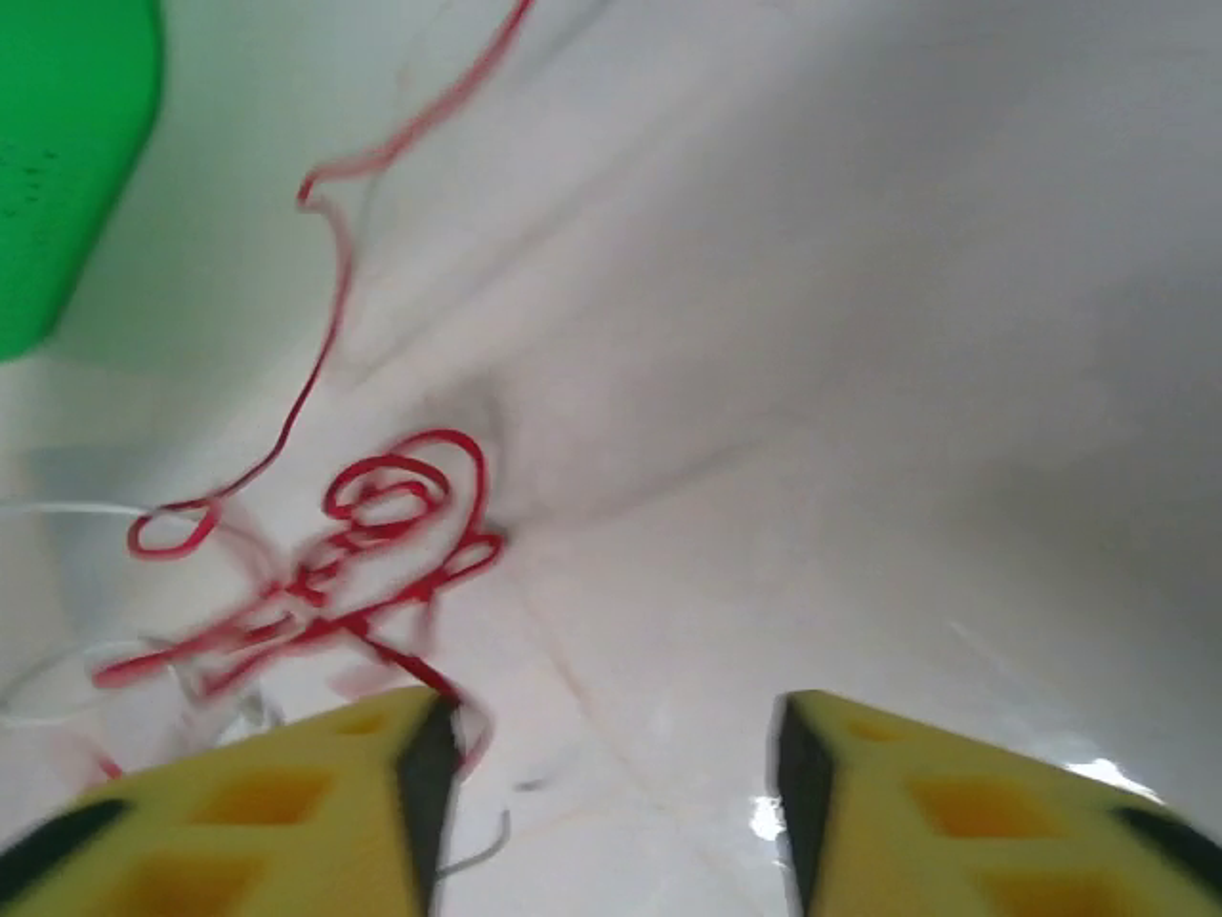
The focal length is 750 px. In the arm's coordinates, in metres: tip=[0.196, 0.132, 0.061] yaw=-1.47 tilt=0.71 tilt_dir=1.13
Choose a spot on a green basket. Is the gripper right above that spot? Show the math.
Green basket: pixel (79, 58)
Spot straight below the gripper: (784, 620)
Gap right in the picture ≈ -0.207 m
Gap up in the picture ≈ 0.132 m
Picture right, in the arm's axes = (cos(yaw), sin(yaw)) = (cos(-1.47), sin(-1.47)) = (0.101, -0.995)
Picture up, in the arm's axes = (-sin(yaw), cos(yaw)) = (0.995, 0.101)
Move = gap right · picture right + gap up · picture up = -0.207 · (0.101, -0.995) + 0.132 · (0.995, 0.101) = (0.110, 0.219) m
Target = tip + move = (0.196, 0.132) + (0.110, 0.219) = (0.306, 0.351) m
Distance to move = √(0.110² + 0.219²) = 0.245 m
Lined up (within 0.02 m)? 0.245 ≥ 0.02, so no
